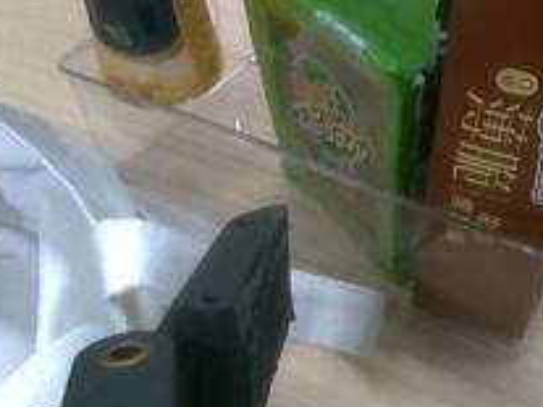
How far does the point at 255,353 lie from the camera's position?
0.078m

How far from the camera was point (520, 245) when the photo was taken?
0.190 meters

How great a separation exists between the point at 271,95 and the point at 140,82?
6.1 centimetres

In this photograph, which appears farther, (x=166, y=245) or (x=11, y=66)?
(x=11, y=66)

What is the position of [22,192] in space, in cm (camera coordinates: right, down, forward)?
(-10.7, -0.4, 27.2)

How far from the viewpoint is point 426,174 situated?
215mm

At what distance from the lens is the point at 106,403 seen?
0.062 metres

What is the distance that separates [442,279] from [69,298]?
140 mm

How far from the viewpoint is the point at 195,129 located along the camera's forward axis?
0.267 metres

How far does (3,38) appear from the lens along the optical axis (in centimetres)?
48.1

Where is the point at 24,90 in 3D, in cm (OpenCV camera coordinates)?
(-16.7, -7.8, 42.8)

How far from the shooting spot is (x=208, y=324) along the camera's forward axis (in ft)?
0.237

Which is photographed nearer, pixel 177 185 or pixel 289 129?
pixel 289 129

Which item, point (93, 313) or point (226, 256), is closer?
point (226, 256)

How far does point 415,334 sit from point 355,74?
12.8cm

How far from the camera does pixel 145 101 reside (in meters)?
0.273
